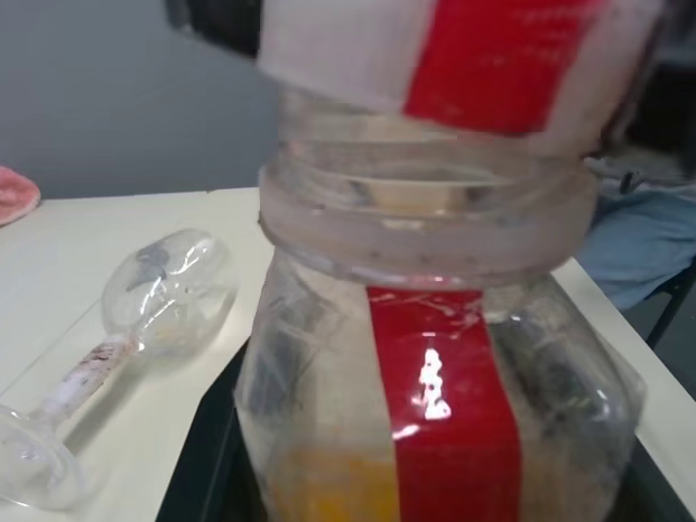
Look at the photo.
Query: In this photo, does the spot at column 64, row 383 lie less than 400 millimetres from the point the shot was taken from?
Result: yes
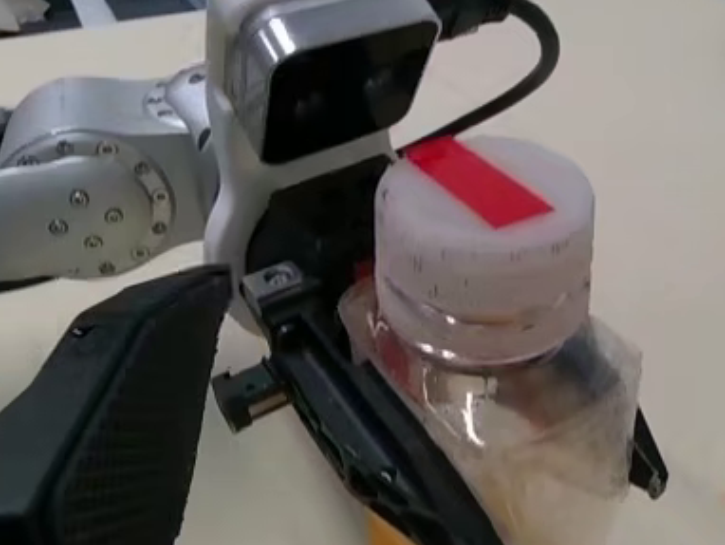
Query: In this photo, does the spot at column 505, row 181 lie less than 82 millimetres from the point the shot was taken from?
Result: no
